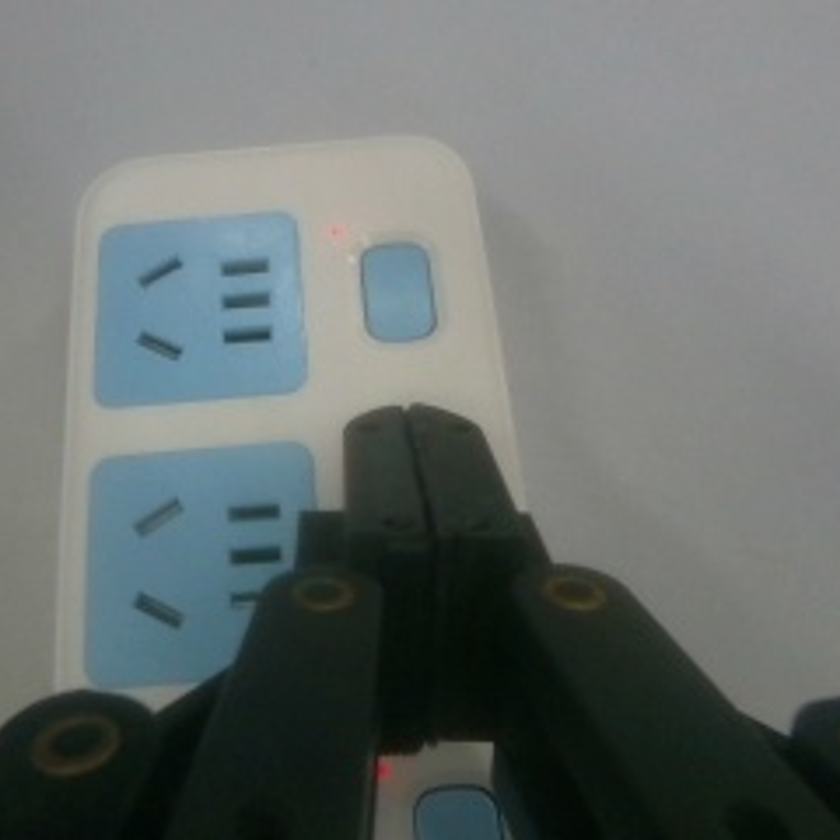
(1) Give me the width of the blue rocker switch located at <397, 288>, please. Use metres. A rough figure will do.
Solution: 0.01 m or so.
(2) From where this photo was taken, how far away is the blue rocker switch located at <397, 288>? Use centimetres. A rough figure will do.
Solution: Estimated at 13 cm.
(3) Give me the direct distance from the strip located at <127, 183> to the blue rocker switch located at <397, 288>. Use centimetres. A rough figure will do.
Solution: They're about 5 cm apart.
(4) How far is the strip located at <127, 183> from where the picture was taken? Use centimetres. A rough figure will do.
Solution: Roughly 13 cm.
